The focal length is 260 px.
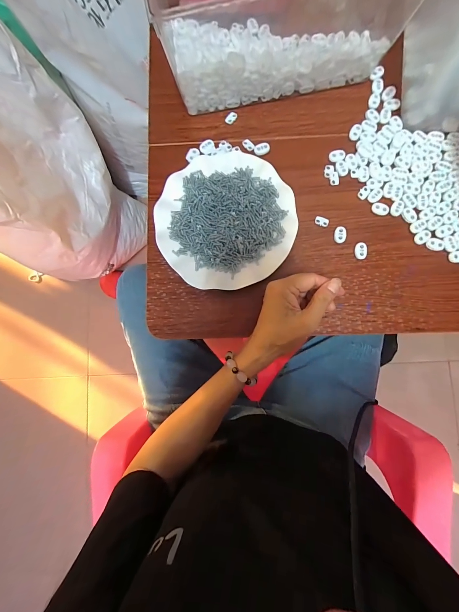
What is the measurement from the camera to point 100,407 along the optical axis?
2.901 feet

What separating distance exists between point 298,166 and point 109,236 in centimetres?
53.0

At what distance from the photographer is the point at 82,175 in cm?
61.8

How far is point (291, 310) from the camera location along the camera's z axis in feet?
0.955

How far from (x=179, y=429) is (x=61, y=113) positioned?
0.665 m

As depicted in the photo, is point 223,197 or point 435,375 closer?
point 223,197

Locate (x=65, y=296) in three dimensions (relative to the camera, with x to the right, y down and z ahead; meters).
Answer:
(-0.559, -0.032, 0.876)

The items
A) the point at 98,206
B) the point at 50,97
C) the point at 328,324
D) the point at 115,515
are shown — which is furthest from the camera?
the point at 98,206

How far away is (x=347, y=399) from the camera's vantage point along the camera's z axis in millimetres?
438

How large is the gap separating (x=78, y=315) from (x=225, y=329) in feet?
2.418

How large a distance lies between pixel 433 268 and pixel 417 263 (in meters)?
0.020

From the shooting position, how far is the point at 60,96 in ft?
1.720

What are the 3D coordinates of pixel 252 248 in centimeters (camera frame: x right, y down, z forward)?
(3.0, -7.7, 34.3)

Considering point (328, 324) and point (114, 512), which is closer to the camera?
point (114, 512)

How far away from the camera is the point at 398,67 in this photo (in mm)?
373

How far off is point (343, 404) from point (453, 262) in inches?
10.51

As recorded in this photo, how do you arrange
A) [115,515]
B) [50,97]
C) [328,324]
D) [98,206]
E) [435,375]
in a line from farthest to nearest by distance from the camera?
[435,375]
[98,206]
[50,97]
[328,324]
[115,515]

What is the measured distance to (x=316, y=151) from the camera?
37.0 centimetres

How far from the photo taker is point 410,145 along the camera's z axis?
36.0 centimetres

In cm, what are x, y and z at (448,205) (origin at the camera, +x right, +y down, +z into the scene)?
(29.7, -13.7, 34.8)

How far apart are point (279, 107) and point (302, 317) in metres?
0.332

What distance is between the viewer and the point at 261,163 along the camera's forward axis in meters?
0.349

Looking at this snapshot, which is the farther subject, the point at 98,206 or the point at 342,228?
the point at 98,206
